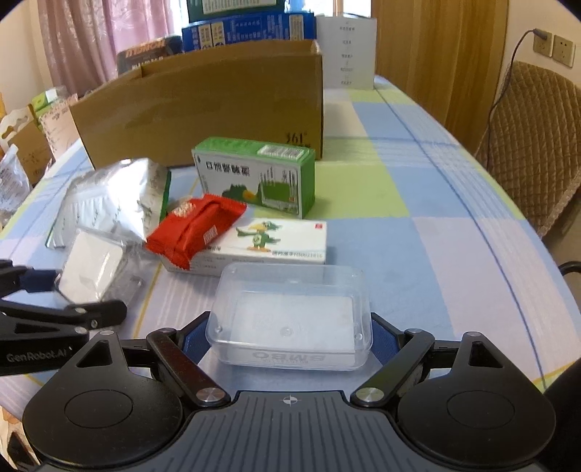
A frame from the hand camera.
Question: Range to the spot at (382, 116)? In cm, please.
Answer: 39.4 centimetres

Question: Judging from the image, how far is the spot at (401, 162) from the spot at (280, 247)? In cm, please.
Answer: 21.1 centimetres

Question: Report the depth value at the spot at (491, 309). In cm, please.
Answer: 16.2 centimetres

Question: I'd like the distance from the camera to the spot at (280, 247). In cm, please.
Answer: 17.9 centimetres

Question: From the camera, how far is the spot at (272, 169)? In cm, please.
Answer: 20.8 centimetres

